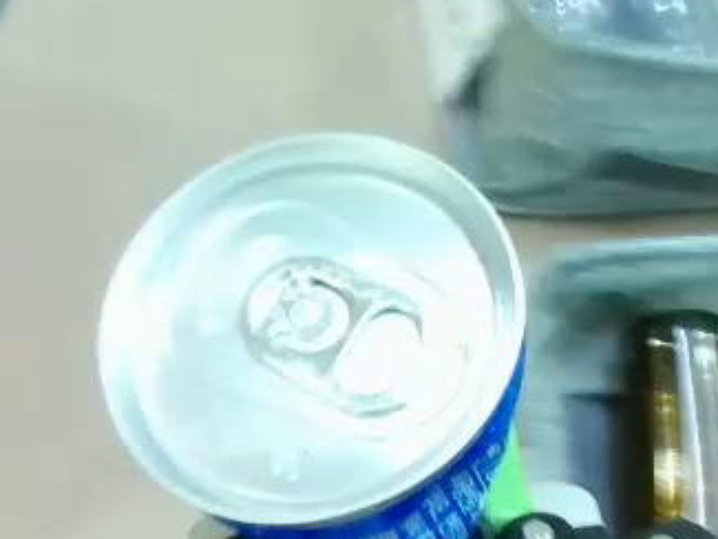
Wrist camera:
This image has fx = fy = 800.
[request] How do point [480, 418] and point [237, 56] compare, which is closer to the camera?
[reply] point [480, 418]
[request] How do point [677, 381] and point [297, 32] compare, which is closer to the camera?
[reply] point [677, 381]
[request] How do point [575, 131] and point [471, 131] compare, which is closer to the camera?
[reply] point [575, 131]
